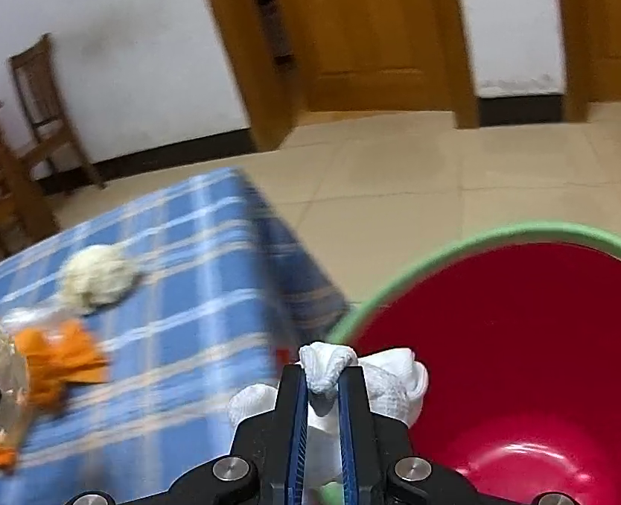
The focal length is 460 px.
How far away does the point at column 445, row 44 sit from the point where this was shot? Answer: Looks like 159.8 cm.
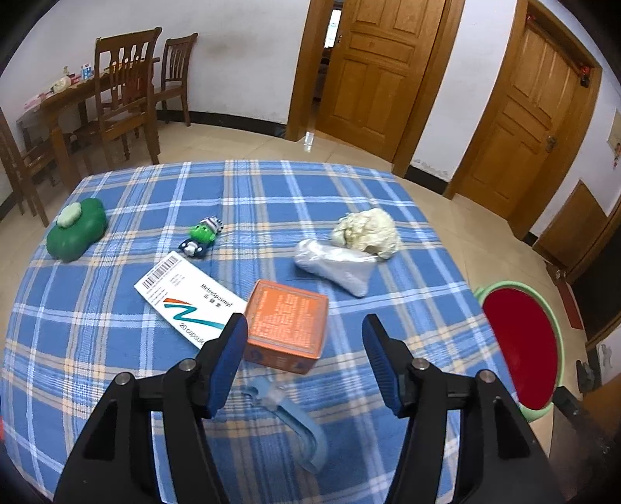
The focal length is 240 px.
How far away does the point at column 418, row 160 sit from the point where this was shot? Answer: Looks like 152.5 cm.
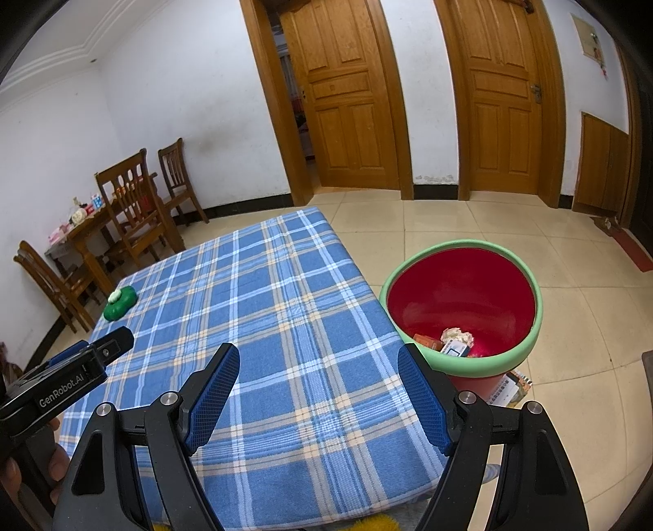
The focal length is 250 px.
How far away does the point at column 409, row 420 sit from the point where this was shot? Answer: Looks like 17.5 cm.
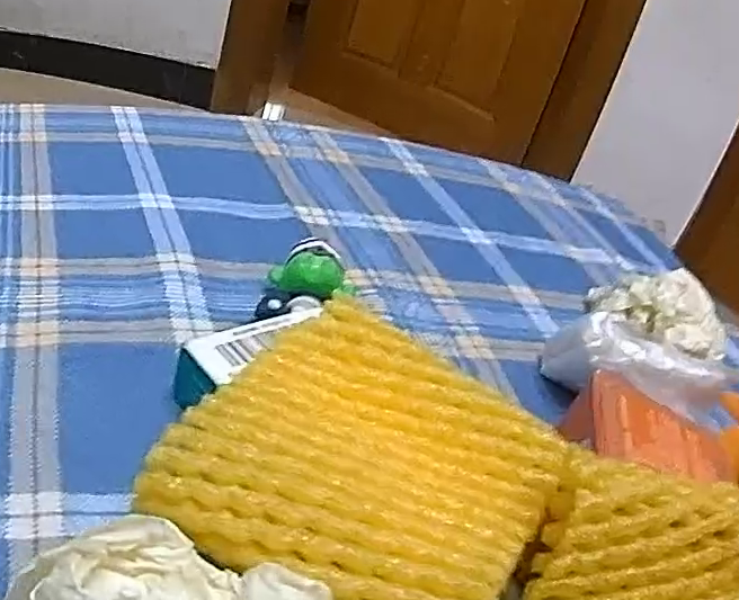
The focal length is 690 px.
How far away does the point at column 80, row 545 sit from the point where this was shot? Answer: Looks like 10.2 cm.
